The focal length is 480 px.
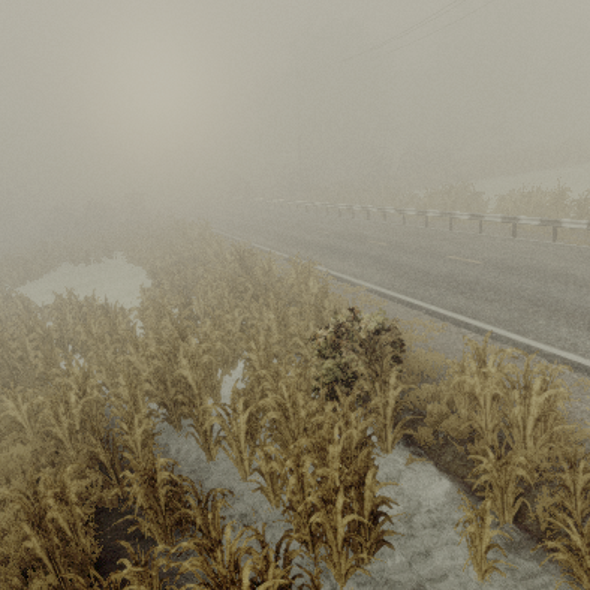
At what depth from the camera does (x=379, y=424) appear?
316 inches

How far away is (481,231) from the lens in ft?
74.4

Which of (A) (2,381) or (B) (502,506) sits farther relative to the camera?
(A) (2,381)

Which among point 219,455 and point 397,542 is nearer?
point 397,542

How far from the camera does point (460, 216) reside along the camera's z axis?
921 inches

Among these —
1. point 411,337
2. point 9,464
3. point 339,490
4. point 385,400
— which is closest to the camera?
point 339,490

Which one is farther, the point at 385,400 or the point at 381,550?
the point at 385,400

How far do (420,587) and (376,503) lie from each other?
1.19 metres

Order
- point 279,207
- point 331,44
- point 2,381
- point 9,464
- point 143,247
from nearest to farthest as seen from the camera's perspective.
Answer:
point 9,464 < point 2,381 < point 143,247 < point 279,207 < point 331,44

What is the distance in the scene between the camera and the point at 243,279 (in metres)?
15.5

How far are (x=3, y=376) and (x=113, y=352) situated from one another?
3459mm

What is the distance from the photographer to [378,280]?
17.3m

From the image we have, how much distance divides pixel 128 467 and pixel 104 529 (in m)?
1.13

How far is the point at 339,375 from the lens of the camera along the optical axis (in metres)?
8.80

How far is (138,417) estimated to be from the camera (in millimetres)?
7918

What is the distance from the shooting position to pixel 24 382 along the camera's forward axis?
1276cm

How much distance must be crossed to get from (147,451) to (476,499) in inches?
221
